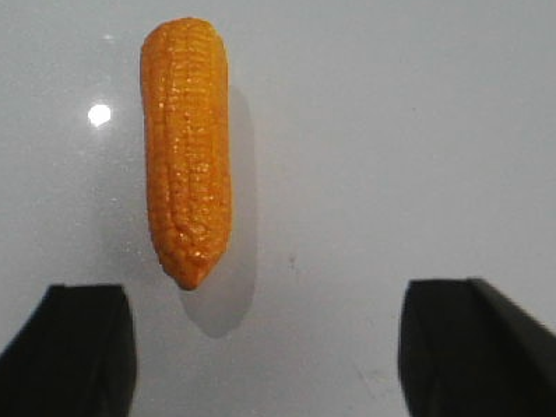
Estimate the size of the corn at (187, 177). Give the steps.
True size ≈ 13.3 cm
Edges: (182, 18), (191, 288)
Size in the image = sqrt((191 - 182)^2 + (288 - 18)^2) = 270 px
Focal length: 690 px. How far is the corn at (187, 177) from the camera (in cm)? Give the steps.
Distance from the camera = focal length * true size / size in the image = 690 * 13.3 / 270 = 34.0 cm
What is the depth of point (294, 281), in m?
0.324
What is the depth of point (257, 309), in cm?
31.9
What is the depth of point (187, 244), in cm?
29.6
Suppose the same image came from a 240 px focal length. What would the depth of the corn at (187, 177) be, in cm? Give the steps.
Distance from the camera = focal length * true size / size in the image = 240 * 13.3 / 270 = 11.8 cm
